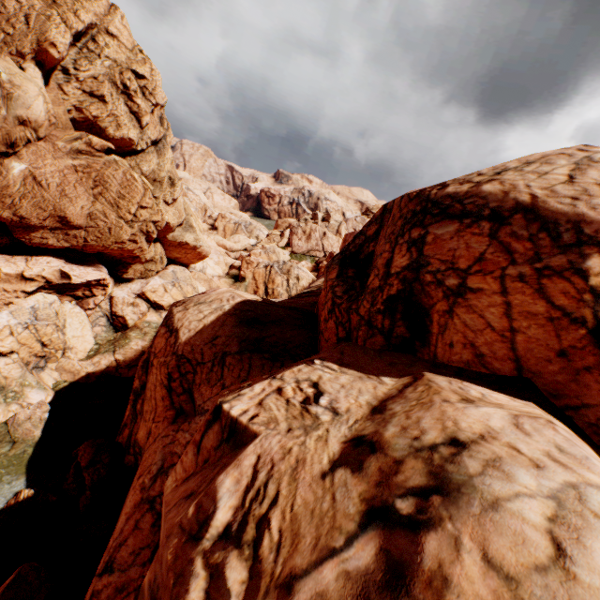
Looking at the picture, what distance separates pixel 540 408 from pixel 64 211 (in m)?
32.0

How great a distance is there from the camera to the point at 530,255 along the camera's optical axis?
6.98m

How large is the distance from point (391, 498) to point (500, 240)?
21.7 ft

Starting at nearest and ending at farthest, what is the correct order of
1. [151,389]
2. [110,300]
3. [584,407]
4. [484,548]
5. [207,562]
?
[484,548] → [207,562] → [584,407] → [151,389] → [110,300]

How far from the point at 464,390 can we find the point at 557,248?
149 inches

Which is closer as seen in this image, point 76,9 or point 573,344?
point 573,344

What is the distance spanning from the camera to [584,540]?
3188mm

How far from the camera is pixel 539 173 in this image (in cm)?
809

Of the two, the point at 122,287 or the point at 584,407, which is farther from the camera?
the point at 122,287

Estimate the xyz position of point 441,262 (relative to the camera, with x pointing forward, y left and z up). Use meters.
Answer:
(8.40, -3.95, 1.04)

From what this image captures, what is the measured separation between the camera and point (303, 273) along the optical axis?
157 feet

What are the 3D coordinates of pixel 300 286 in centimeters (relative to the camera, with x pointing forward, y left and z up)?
(4694, -7, 213)

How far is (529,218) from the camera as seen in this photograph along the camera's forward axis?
7.26 metres

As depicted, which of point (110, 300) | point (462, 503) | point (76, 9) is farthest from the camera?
point (110, 300)

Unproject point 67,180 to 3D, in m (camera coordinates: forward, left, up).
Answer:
(24.42, 18.97, 9.73)

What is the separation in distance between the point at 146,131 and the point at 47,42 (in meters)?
9.35

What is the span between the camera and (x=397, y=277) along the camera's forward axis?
943 centimetres

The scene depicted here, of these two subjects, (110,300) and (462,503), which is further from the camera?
(110,300)

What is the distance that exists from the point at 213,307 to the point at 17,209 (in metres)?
18.9

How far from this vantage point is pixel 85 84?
26531mm

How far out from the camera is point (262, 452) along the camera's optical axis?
554cm

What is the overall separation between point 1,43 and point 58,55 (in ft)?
11.9

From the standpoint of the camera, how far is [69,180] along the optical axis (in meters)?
24.6
